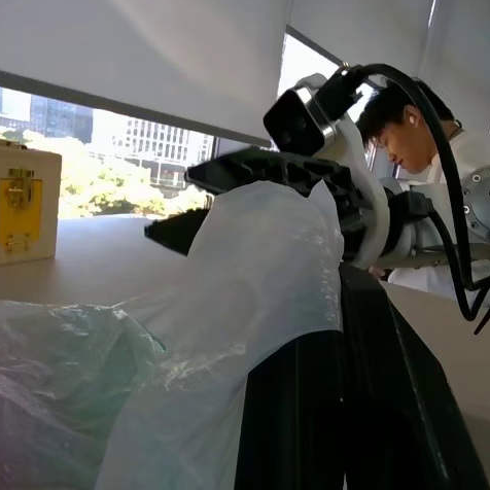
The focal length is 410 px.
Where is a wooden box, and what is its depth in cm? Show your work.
Pixel: (8, 183)
Edge pixels: (9, 142), (9, 263)
Span in pixels = 263 − 142 = 121 px
Real span ≈ 13.8 cm
Depth = focal length × real span / span in pixels = 410 × 13.8 / 121 = 46.8 cm
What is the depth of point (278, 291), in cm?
7.5
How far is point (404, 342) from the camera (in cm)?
6.6
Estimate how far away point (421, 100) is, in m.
0.178
